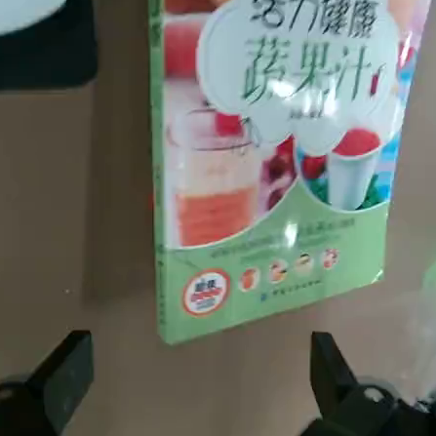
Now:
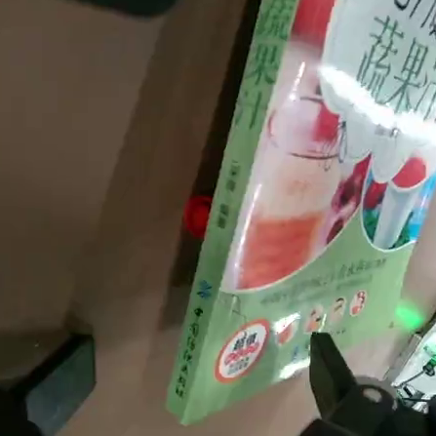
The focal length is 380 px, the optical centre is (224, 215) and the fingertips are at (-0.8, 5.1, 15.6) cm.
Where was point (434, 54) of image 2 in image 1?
[339, 44]
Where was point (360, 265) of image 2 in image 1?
[320, 226]
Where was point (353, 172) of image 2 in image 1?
[276, 152]
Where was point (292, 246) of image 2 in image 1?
[228, 213]
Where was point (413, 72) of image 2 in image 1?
[316, 65]
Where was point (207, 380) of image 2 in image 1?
[178, 313]
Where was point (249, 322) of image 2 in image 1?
[203, 271]
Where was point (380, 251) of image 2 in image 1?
[343, 212]
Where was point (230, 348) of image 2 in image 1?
[192, 290]
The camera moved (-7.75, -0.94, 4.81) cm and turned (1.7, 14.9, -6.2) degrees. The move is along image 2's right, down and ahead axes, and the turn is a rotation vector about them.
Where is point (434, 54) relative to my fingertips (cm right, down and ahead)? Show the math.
Same point in image 1: (339, 44)
Lens distortion: small
With the camera's turn undone = (339, 44) rotated by (-1.7, -14.9, 6.2) degrees = (252, 73)
Shift in x = 252 - 434 = -182 px
Pixels from centre = 252 - 224 = 28 px
Depth = (focal length * move right - pixels from centre * move ahead) / shift = (380 * (-7.75) - 28 * 4.81) / (-182) = (-2945 - 134.68) / (-182) = -3079.68 / (-182) = 16.9 cm
Right of the camera ~ 9.5 cm
Down from the camera ~ -7.3 cm
Offset = (right, down, depth) - fingertips = (9.5, -7.3, 16.9) - (-0.8, 5.1, 15.6) = (10.3, -12.4, 1.3) cm
If I closed now, would that point be between the fingertips? no
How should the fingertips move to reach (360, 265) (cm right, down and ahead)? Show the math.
Same point in image 1: (320, 226)
Lens distortion: small
With the camera's turn undone = (320, 226) rotated by (-1.7, -14.9, 6.2) degrees = (217, 242)
Shift in x = 217 - 360 = -143 px
Pixels from centre = 217 - 224 = -7 px
Depth = (focal length * move right - pixels from centre * move ahead) / shift = (380 * (-7.75) - (-7) * 4.81) / (-143) = (-2945 - (-33.67)) / (-143) = -2911.33 / (-143) = 20.4 cm
Right of the camera = (x - centre x) * depth / focal length = (360 - 224) * 20.4 / 380 = 7.3 cm
Down from the camera = (y - centre y) * depth / focal length = (265 - 215) * 20.4 / 380 = 2.7 cm
Offset = (right, down, depth) - fingertips = (7.3, 2.7, 20.4) - (-0.8, 5.1, 15.6) = (8.1, -2.4, 4.8) cm
If I closed now, would that point be between the fingertips? no
